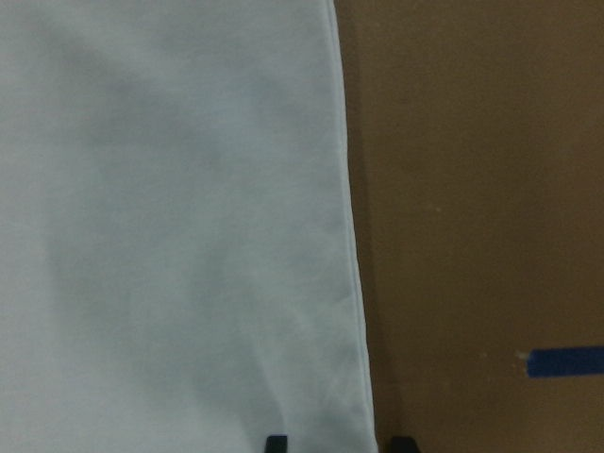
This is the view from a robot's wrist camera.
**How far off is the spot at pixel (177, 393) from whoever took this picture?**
Around 16 cm

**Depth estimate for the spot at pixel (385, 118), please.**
Around 15 cm

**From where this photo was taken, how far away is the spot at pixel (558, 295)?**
Around 15 cm

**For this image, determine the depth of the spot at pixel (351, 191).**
Around 15 cm

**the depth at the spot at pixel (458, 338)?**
Around 15 cm

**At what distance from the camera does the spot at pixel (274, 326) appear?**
Around 15 cm

